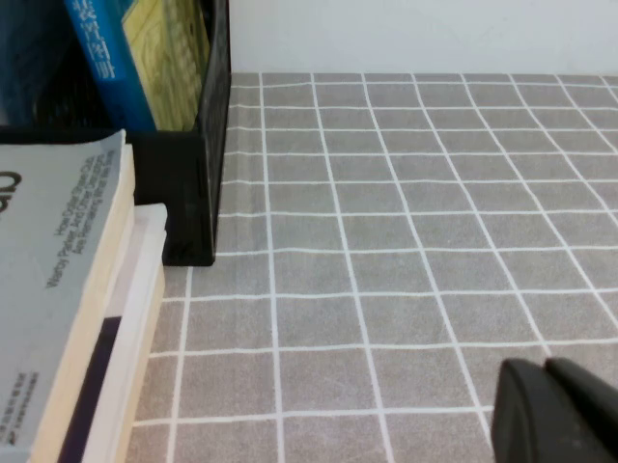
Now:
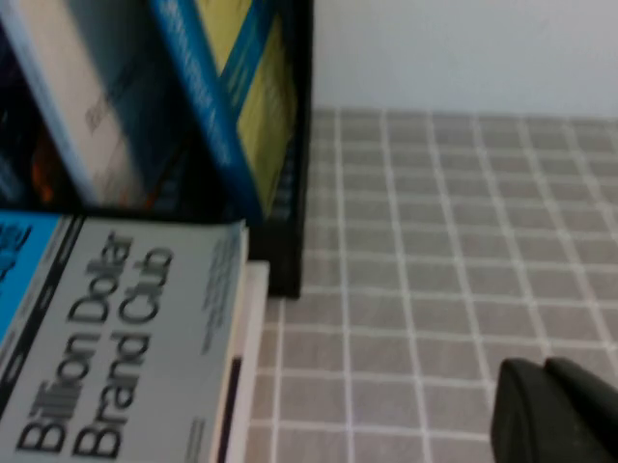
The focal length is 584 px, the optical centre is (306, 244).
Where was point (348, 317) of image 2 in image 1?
[275, 282]
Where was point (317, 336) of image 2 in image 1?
[235, 305]
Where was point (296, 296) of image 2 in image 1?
[209, 262]
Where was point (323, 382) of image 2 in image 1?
[244, 359]
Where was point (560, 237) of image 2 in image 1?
[523, 184]
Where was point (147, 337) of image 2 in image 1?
out of view
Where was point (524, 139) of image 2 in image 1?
[471, 95]
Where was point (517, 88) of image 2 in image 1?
[457, 41]
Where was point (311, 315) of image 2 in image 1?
[227, 282]
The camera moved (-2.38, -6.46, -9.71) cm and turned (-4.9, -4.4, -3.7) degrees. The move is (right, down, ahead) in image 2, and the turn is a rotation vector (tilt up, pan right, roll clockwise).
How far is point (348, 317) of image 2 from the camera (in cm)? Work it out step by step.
Same point in image 1: (275, 282)
Lens distortion: small
Without the rotation = (275, 282) rotated by (4.9, 4.4, 3.7) degrees = (319, 231)
Shift in y = 231 − 317 = -86 px
Pixels from centre = 231 − 244 = -13 px
Depth = (focal length × move down − pixels from centre × move ahead) ÷ shift = (584 × (-6.46) − (-13) × (-9.71)) ÷ (-86) = (-3772.64 − 126.23) ÷ (-86) = -3898.87 ÷ (-86) = 45.3 cm
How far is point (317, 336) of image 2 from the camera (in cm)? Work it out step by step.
Same point in image 1: (235, 305)
Lens distortion: small
Without the rotation = (235, 305) rotated by (4.9, 4.4, 3.7) degrees = (278, 251)
Shift in y = 251 − 336 = -85 px
Pixels from centre = 251 − 244 = 7 px
Depth = (focal length × move down − pixels from centre × move ahead) ÷ shift = (584 × (-6.46) − 7 × (-9.71)) ÷ (-85) = (-3772.64 − (-67.97)) ÷ (-85) = -3704.67 ÷ (-85) = 43.6 cm
